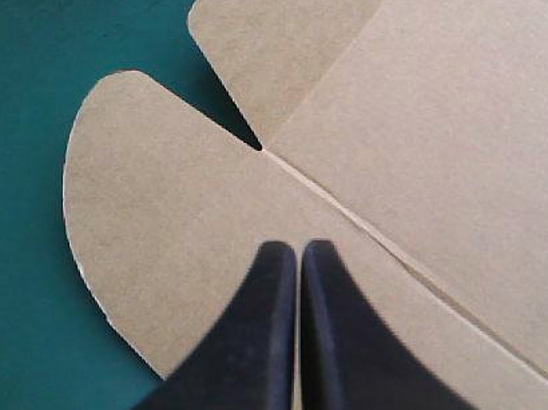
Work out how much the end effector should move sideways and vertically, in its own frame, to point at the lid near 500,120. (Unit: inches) Right by 3.7 in, then down by 1.3 in
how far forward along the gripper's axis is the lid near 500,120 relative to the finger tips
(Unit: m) 0.170 m
